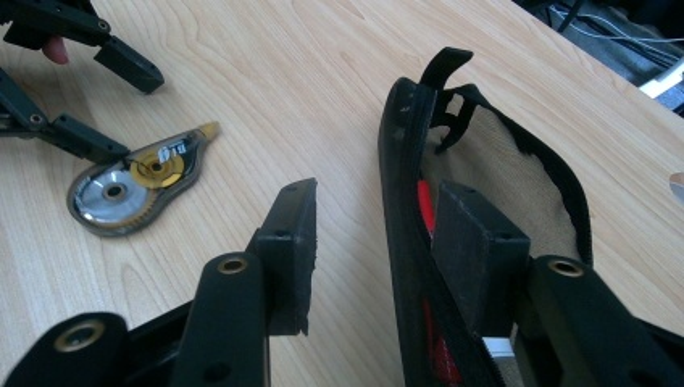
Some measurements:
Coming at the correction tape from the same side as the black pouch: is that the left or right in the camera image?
Right
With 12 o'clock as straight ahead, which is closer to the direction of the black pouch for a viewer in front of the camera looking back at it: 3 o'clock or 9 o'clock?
9 o'clock
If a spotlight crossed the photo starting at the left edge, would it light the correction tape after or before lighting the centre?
Before
